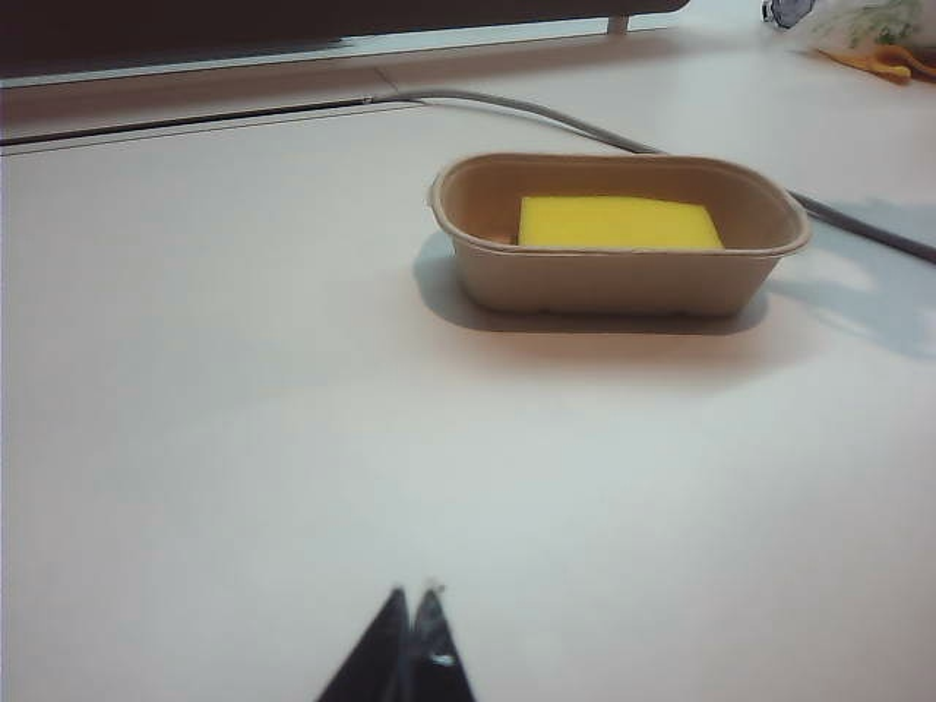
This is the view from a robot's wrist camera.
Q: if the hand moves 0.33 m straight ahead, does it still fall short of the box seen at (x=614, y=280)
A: Nope.
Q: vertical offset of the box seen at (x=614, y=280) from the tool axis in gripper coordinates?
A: 0.042 m down.
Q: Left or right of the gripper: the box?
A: right
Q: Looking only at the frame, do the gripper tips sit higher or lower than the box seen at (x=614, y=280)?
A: Lower.
